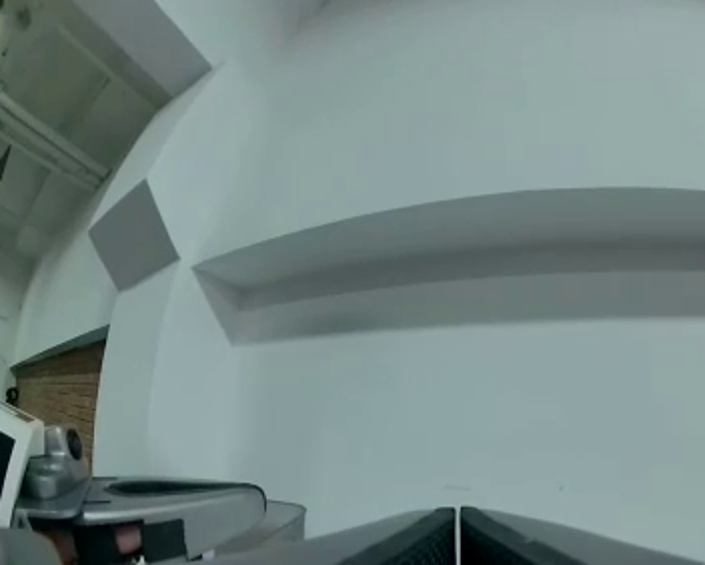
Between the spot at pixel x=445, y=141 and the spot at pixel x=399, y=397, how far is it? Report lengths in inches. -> 17.9
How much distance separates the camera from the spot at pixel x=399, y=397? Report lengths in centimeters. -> 50.9
